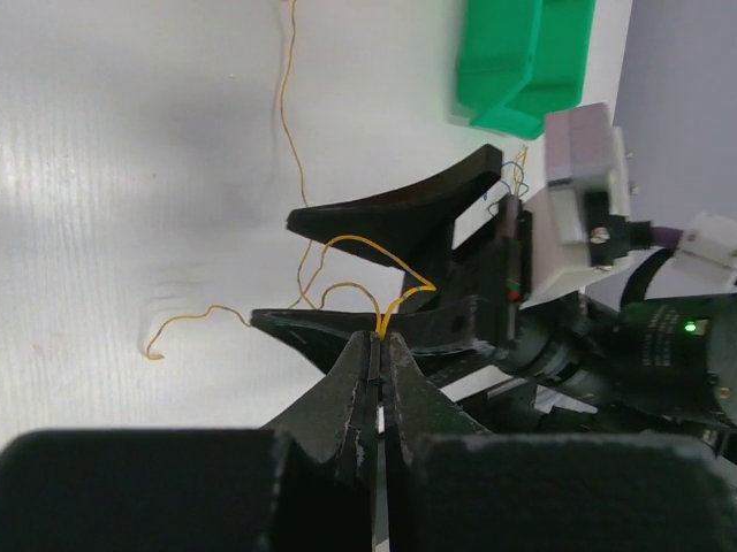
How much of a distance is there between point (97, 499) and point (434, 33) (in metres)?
0.485

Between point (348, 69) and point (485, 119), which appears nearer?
point (348, 69)

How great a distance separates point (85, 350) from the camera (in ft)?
0.957

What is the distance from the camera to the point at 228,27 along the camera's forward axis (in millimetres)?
316

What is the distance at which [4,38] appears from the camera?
0.787ft

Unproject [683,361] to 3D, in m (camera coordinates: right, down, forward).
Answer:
(0.132, 0.036, 0.202)

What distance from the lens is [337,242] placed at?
0.290m

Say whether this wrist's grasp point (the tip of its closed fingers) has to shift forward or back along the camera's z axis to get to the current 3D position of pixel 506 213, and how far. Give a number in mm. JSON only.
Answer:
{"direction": "forward", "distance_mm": 86}

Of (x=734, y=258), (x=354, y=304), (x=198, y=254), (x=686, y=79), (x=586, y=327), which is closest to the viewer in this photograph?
(x=734, y=258)

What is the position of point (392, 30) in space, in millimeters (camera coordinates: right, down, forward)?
(20, -203, 413)

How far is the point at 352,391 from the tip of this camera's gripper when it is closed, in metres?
0.055

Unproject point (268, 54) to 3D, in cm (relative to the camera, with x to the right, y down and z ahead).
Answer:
(-6.7, -14.9, 33.9)

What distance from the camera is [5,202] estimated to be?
252mm

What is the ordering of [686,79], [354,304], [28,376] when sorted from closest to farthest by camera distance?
[28,376]
[354,304]
[686,79]

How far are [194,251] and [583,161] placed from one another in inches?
9.62

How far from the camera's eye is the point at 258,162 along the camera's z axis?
349 mm

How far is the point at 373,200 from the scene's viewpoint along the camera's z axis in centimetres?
27.0

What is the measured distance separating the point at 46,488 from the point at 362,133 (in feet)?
1.317

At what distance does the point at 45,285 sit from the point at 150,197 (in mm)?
74

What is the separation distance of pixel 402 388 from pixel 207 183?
267mm

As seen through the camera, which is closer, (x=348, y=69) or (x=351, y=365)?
(x=351, y=365)

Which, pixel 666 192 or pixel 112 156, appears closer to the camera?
pixel 112 156

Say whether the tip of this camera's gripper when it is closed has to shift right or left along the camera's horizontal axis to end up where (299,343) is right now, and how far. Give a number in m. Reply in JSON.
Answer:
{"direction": "left", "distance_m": 0.038}

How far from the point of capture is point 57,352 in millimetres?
281

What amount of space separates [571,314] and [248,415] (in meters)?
0.253

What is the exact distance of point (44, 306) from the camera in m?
0.272

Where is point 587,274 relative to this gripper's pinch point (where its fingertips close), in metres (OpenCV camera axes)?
(0.082, -0.021, 0.045)
